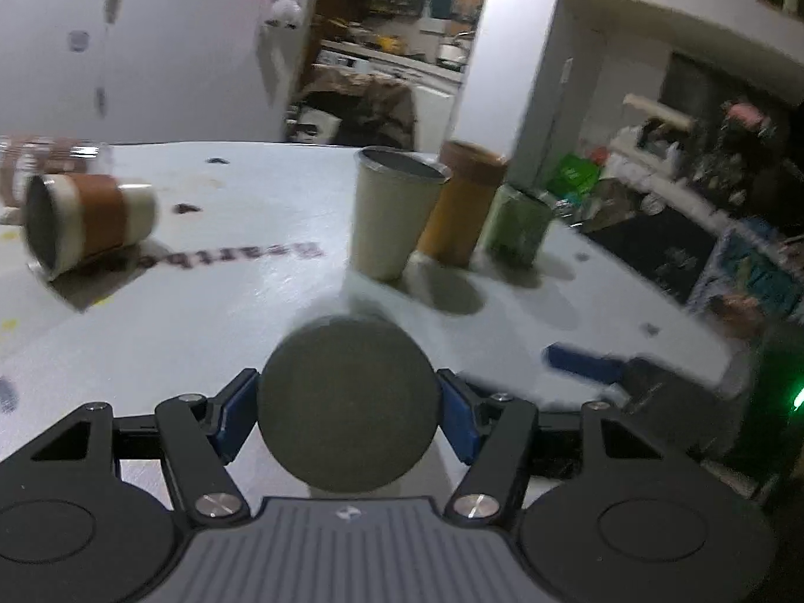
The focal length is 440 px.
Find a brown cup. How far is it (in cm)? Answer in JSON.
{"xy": [457, 220], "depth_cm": 42.4}
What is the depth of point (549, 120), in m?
1.787
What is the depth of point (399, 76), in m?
2.372
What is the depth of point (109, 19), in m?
0.868
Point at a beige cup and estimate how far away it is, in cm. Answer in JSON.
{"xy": [398, 188], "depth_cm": 34.0}
